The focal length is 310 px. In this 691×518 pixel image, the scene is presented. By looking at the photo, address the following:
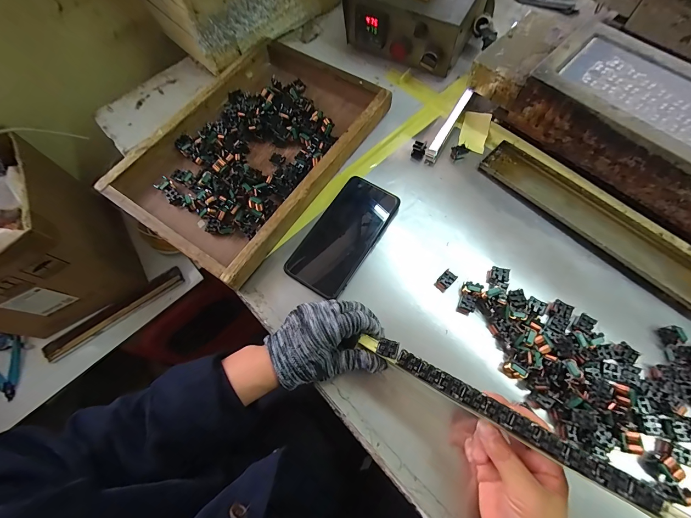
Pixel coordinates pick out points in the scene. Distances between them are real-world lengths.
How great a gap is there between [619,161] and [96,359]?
88.5 cm

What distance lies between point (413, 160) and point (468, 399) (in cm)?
31.6

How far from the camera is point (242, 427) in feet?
1.036

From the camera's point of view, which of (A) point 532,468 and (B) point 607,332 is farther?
(B) point 607,332

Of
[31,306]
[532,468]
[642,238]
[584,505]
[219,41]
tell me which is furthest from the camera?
[31,306]

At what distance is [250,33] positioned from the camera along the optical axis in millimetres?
500

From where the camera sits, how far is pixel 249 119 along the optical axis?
0.441 m

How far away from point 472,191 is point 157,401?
0.427m

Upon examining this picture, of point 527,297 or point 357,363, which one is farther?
point 527,297

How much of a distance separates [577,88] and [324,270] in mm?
350

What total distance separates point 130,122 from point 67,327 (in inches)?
16.74

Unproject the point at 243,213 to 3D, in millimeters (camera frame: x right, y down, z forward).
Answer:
(-129, -58, 399)

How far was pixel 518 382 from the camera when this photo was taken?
34.0cm

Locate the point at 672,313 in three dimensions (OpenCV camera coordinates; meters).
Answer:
(0.369, 0.061, 0.352)

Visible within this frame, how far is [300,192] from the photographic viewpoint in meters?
0.390

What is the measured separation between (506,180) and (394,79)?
24.2cm

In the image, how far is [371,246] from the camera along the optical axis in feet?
1.271

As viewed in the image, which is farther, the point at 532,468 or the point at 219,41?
the point at 219,41

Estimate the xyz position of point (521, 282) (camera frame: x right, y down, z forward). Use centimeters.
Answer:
(20.4, 2.7, 36.2)

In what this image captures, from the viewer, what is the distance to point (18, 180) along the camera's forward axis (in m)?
0.485

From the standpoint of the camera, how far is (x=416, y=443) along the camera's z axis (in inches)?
12.54

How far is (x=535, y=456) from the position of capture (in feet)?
0.886

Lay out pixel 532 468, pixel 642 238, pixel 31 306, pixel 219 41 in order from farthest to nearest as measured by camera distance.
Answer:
pixel 31 306 → pixel 219 41 → pixel 642 238 → pixel 532 468
